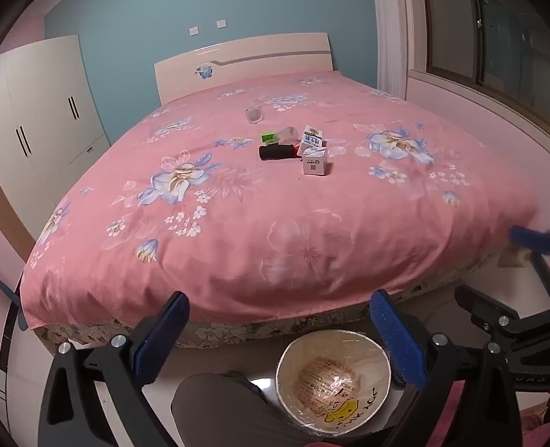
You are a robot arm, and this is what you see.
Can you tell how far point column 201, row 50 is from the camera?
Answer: ~5.3 feet.
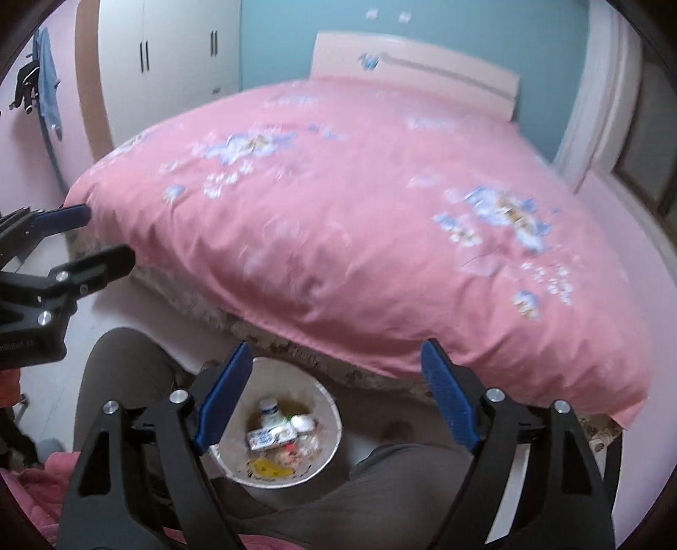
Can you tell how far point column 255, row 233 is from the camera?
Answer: ~1.2 feet.
